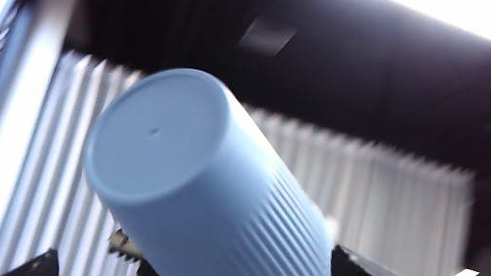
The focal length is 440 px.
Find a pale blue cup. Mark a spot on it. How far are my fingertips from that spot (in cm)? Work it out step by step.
Where the fingertips would meet: at (195, 261), depth ~ 13.3 cm
Pale blue cup: at (183, 167), depth ~ 14.6 cm
Ahead = object depth - fingertip depth = 14.6 - 13.3 = 1.3 cm
Right of the fingertips ~ -0.4 cm
Down from the fingertips ~ -2.9 cm
Total distance = sqrt(ahead**2 + right**2 + down**2) = sqrt(1.3**2 + (-0.4)**2 + (-2.9)**2) = 3.2 cm
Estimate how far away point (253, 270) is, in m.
0.160
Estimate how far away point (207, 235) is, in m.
0.153
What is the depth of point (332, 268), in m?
0.134
